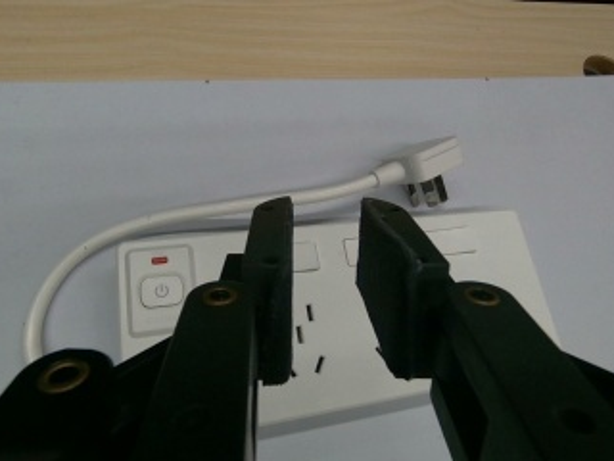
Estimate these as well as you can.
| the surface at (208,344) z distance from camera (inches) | 2.5 |
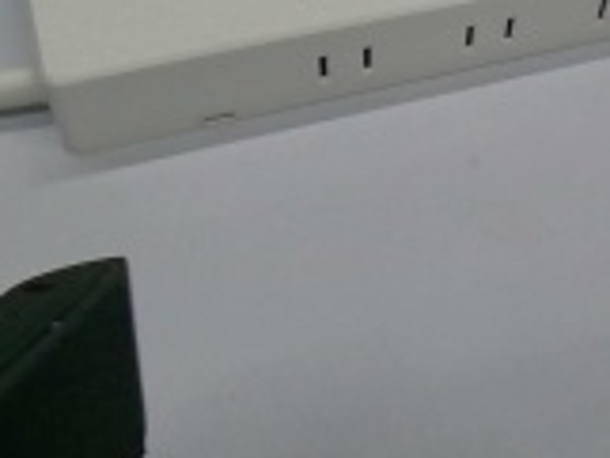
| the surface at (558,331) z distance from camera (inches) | 7.3 |
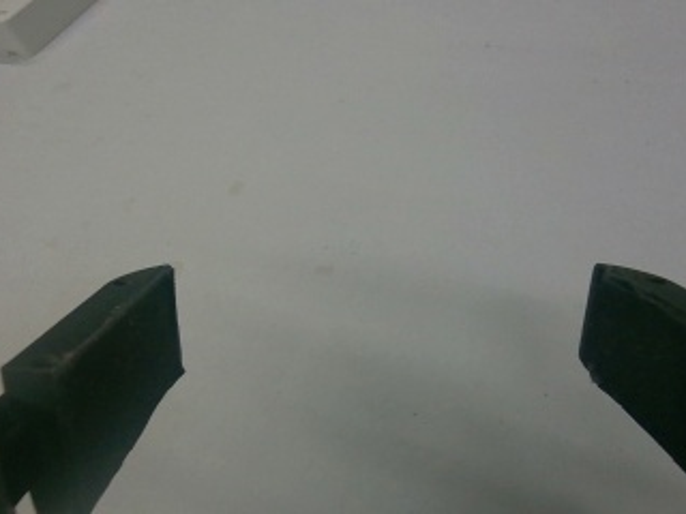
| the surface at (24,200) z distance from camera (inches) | 8.2 |
